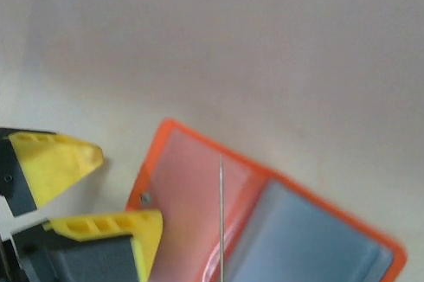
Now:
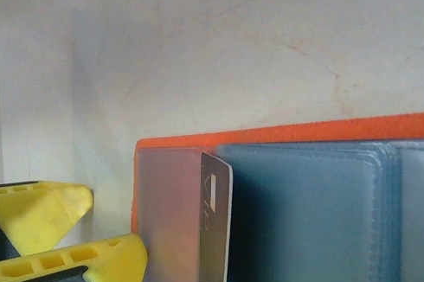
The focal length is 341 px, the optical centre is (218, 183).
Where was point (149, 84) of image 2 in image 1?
[186, 104]
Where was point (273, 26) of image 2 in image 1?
[292, 117]
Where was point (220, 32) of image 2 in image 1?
[256, 101]
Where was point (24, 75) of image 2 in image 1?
[10, 16]
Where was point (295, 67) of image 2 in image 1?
[299, 145]
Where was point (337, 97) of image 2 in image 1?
[317, 170]
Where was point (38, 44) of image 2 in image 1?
[44, 0]
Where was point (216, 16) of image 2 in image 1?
[255, 90]
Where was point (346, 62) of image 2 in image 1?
[326, 155]
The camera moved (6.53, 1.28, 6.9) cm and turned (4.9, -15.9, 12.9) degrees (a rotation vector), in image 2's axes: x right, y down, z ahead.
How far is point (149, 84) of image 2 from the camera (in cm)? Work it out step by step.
Match in image 1: (186, 104)
Lens distortion: small
Without the rotation = (186, 104) rotated by (-4.9, 15.9, -12.9) degrees = (267, 132)
Parallax in x = 267 − 149 = 118 px
Pixels from centre = 267 − 218 = 49 px
Depth = (focal length × move right − pixels from centre × move ahead) / parallax = (341 × 6.53 − 49 × 6.9) / 118 = (2226.73 − 338.1) / 118 = 1888.63 / 118 = 16.0 cm
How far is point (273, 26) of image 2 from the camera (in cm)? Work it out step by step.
Match in image 1: (292, 117)
Lens distortion: small
Without the rotation = (292, 117) rotated by (-4.9, 15.9, -12.9) degrees = (382, 114)
Parallax in x = 382 − 273 = 109 px
Pixels from centre = 382 − 218 = 164 px
Depth = (focal length × move right − pixels from centre × move ahead) / parallax = (341 × 6.53 − 164 × 6.9) / 109 = (2226.73 − 1131.6) / 109 = 1095.13 / 109 = 10.0 cm
